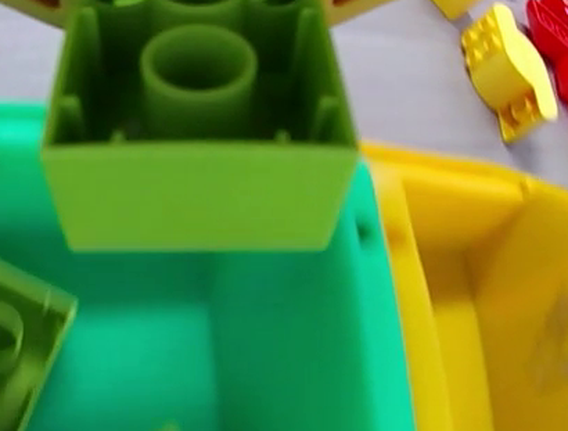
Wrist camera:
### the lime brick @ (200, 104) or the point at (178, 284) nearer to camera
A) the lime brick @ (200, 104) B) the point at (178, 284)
A

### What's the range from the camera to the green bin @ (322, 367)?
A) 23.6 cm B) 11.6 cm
B

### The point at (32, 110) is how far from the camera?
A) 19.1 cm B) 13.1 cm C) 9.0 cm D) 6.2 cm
B

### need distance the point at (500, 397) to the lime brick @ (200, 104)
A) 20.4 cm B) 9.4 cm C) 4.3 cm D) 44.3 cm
A

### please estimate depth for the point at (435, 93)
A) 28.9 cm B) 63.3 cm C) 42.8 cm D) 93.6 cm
A

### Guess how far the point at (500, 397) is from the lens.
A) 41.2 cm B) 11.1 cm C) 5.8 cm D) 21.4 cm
D

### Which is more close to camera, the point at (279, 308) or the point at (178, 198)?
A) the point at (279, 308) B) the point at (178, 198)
B

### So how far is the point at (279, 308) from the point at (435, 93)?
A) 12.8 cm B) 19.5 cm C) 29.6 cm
B

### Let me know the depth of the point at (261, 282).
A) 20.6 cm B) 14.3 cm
B

